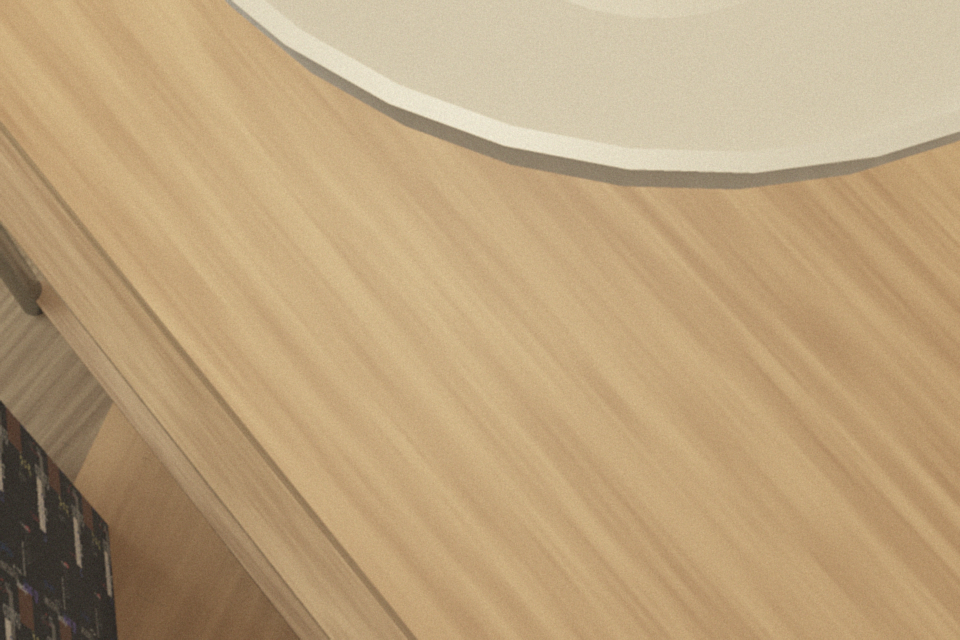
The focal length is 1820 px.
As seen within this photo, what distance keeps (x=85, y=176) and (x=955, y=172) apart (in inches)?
5.80

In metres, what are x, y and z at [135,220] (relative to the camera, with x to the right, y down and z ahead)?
(-0.058, -0.017, 0.305)

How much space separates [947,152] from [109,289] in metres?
0.328

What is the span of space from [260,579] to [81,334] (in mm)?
143

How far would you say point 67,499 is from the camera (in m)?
0.734

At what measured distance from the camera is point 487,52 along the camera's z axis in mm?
303

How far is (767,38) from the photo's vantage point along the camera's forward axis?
0.310m

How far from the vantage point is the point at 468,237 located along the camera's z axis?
0.998ft

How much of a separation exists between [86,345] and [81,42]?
0.533 metres

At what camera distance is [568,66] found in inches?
12.08

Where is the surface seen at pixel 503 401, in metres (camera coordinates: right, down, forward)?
(0.004, 0.013, 0.295)

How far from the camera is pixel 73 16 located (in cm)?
31.8

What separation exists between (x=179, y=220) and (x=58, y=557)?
424mm

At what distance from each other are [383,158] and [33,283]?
55.2cm

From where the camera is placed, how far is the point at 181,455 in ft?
2.681

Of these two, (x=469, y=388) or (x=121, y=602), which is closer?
(x=469, y=388)

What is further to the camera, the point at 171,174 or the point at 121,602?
the point at 121,602

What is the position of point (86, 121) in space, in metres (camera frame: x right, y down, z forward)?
(-0.067, -0.034, 0.311)

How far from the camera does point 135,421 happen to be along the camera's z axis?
0.822 meters

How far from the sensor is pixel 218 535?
81.3 cm
